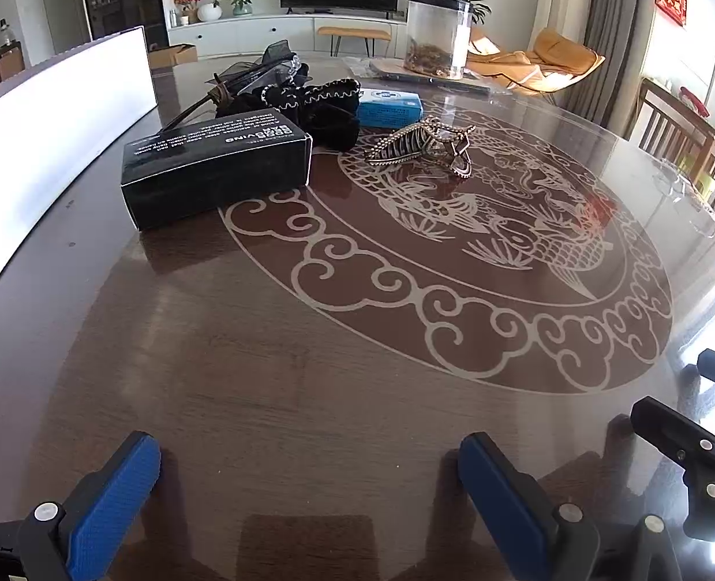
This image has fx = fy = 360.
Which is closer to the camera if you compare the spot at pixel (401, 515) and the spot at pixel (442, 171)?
spot at pixel (401, 515)
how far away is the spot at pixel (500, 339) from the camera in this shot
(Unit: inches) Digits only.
5.8
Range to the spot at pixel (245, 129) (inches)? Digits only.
7.3
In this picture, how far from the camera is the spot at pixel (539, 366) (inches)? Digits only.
5.5
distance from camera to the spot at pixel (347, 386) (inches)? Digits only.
5.0
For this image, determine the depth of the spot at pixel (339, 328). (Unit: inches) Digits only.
5.6
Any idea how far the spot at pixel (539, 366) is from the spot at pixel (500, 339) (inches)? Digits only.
0.9
